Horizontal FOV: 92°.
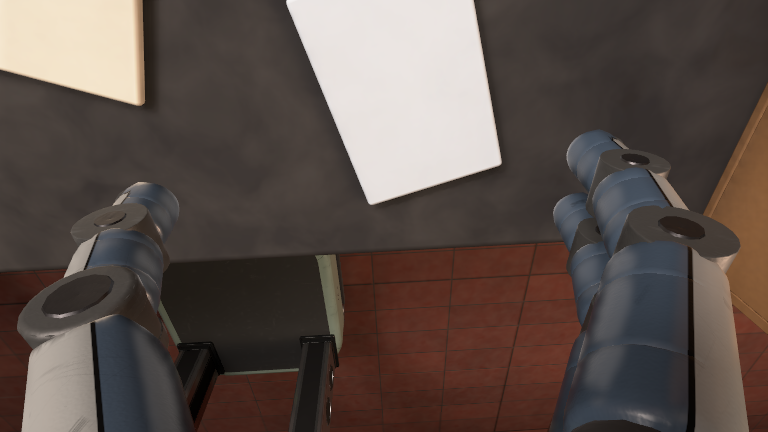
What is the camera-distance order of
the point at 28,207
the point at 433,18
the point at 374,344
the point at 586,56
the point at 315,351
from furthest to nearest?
the point at 374,344 > the point at 315,351 > the point at 28,207 > the point at 586,56 > the point at 433,18

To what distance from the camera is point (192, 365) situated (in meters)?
1.011

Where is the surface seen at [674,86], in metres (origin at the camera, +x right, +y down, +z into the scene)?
(0.191, -0.085, 0.244)

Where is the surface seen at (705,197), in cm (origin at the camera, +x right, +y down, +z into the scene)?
(25.2, -1.4, 29.1)

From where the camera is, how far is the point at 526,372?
1630 mm

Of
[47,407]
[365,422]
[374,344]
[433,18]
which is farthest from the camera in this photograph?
[365,422]

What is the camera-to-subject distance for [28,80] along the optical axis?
22.6 centimetres

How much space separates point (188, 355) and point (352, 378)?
763 millimetres

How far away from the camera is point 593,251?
4.08 inches

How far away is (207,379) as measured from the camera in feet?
3.428

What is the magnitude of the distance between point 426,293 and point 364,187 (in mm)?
1144

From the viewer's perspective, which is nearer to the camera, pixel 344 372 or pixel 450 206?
pixel 450 206

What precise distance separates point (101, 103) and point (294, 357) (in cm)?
101.7

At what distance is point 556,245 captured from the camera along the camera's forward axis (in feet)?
4.143

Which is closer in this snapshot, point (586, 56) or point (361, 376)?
point (586, 56)

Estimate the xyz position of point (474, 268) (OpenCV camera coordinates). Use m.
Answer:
(0.317, 0.184, 1.302)

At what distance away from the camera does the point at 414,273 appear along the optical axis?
130.3cm

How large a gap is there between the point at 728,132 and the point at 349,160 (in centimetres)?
26.9

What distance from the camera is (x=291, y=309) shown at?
101.2cm

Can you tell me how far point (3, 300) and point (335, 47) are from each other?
1.728 meters

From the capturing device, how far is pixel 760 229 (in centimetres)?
25.3

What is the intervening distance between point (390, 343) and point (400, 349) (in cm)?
5.7
